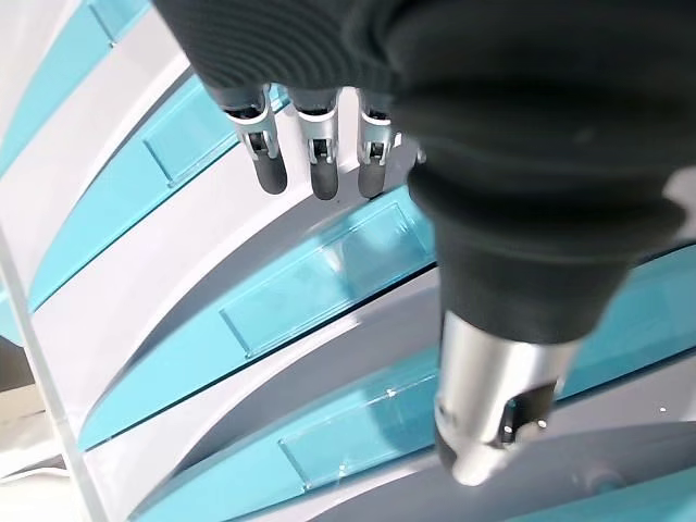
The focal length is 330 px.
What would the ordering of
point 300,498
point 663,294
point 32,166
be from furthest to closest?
1. point 32,166
2. point 300,498
3. point 663,294

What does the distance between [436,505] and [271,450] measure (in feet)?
0.230

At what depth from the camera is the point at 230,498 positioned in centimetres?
15.6

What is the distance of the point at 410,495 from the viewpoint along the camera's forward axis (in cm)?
12.8

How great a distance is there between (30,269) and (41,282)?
0.017 m

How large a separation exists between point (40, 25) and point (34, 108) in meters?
0.056

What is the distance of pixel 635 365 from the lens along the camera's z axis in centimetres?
10.3

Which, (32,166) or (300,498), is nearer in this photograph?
(300,498)

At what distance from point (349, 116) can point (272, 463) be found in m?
0.154

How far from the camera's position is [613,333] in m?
0.105

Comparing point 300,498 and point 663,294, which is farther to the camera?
point 300,498

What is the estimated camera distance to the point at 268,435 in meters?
0.147

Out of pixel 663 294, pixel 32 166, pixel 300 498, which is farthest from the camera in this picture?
pixel 32 166

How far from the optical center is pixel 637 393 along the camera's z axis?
0.103m

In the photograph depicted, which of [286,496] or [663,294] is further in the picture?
[286,496]

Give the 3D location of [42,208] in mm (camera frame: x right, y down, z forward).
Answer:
(-199, -53, 226)

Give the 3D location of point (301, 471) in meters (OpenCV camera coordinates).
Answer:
(-0.017, 0.078, 0.143)

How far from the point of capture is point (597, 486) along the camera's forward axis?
0.357 feet

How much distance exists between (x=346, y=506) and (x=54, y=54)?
1.033ft

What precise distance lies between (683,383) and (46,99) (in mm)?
354

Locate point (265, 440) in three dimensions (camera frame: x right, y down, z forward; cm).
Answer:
(-3.3, 6.7, 14.7)

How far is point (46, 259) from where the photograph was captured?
0.736 feet

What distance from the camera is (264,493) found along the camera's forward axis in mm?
150
